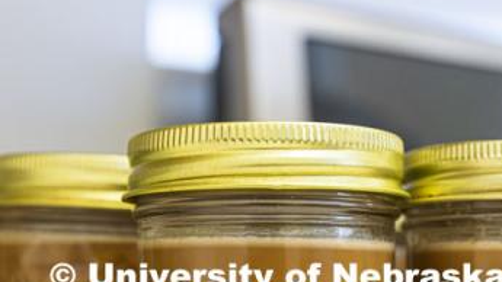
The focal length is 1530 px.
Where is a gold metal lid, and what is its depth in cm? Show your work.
Pixel: (265, 157)
Edge pixels: (131, 157), (402, 157)
Span in pixels = 402 - 131 = 271 px
Physical span ≈ 7.0 cm
Depth = focal length * physical span / span in pixels = 1530 * 7.0 / 271 = 39.5 cm
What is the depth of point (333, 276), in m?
0.397
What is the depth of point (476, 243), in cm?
42.0
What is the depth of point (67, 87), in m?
0.586
